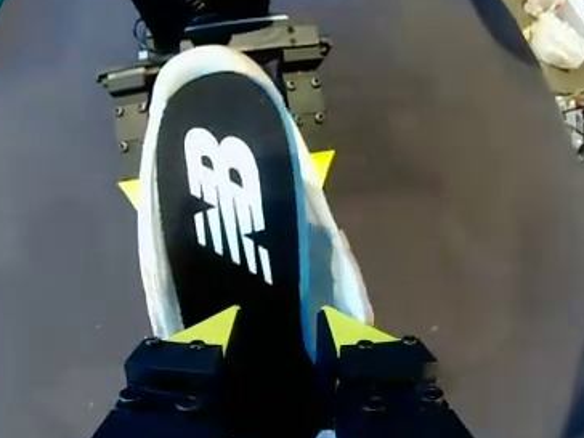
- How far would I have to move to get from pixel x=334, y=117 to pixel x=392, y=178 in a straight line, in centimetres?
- approx. 6.2 centimetres
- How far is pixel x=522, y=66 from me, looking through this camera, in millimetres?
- approx. 278 millimetres
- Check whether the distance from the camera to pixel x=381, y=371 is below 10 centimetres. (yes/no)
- yes
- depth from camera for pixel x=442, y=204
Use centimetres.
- approx. 23.8 centimetres
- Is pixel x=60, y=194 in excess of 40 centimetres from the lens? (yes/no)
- no
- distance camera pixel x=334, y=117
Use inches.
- approx. 9.6 inches
